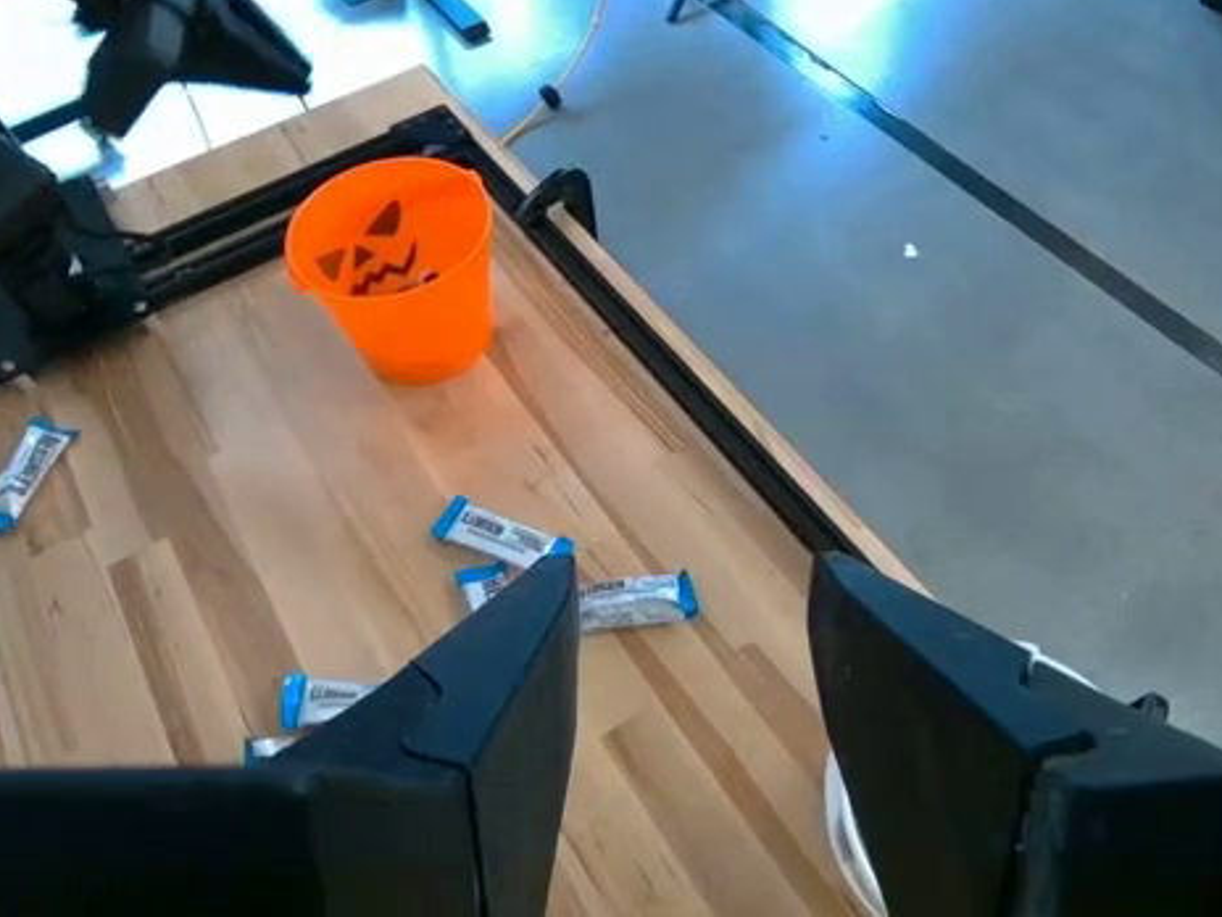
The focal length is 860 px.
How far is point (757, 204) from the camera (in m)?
2.046
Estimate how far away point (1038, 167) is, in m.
2.072
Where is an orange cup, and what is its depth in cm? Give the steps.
Position in the image: (388, 230)
Opposite edges: (388, 159), (388, 378)
Apparent size = 378 - 159 = 219 px
Actual size ~ 16.8 cm
Depth = focal length * actual size / apparent size = 860 * 16.8 / 219 = 66.0 cm
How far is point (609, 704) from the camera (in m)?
0.527
